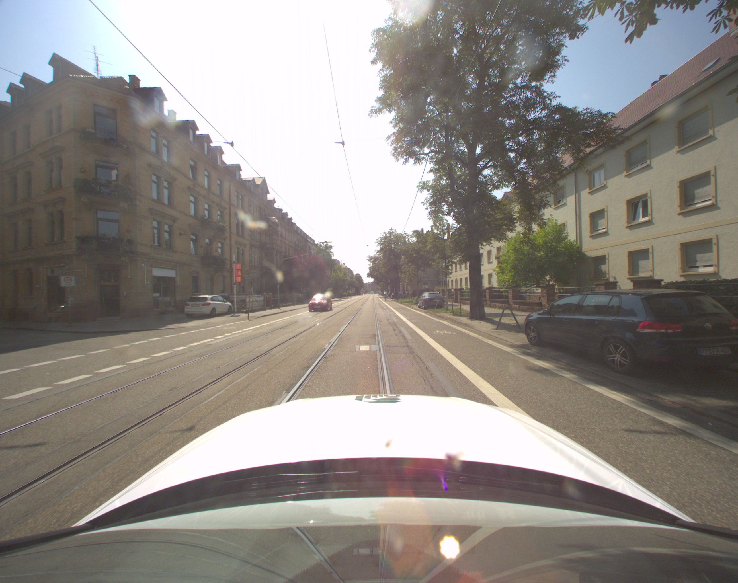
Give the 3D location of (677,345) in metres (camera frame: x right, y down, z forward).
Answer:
(4.70, 0.86, 4.28)

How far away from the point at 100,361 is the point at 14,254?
1025 inches

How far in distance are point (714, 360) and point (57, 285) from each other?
3162 cm

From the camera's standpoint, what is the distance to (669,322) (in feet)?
14.7

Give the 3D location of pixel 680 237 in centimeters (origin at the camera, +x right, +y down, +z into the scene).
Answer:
(1502, -254, 1354)

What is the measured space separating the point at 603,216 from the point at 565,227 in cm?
213

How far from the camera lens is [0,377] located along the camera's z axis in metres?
5.60

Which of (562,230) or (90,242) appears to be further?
(562,230)

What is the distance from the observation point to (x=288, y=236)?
5635 centimetres

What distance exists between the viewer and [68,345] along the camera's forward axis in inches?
377

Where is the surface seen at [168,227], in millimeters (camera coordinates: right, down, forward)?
(-17347, -5197, 23336)

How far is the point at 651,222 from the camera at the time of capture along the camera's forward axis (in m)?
14.9

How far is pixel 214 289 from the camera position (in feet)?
96.6

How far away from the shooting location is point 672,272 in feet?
45.7

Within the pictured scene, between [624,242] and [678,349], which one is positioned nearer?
[678,349]

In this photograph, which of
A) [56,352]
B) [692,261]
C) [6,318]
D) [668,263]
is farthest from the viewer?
[6,318]

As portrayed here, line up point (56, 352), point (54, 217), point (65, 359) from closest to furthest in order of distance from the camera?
point (65, 359) → point (56, 352) → point (54, 217)

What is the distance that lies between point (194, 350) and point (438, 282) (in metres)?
59.0

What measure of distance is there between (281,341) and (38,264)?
23.9 meters

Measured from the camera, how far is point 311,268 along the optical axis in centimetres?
4896

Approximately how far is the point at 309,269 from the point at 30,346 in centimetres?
3972

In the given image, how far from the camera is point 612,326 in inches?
199
